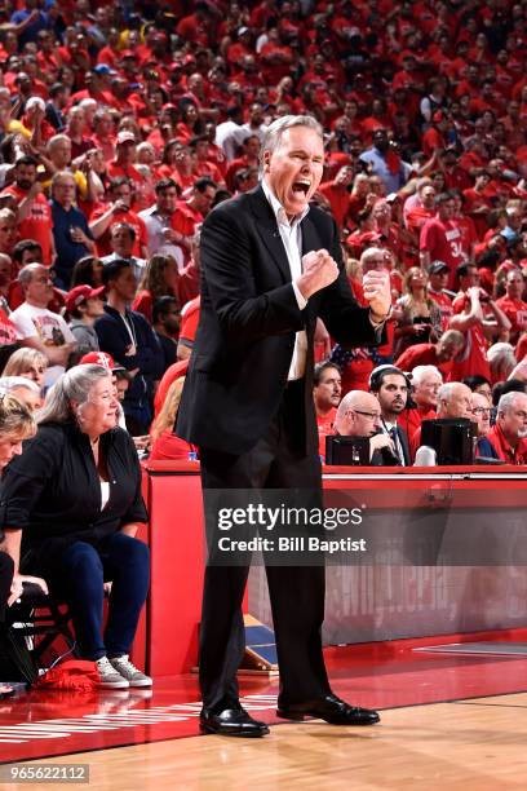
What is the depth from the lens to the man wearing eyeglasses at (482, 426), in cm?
1347.9
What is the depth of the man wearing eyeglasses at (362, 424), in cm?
1167.4
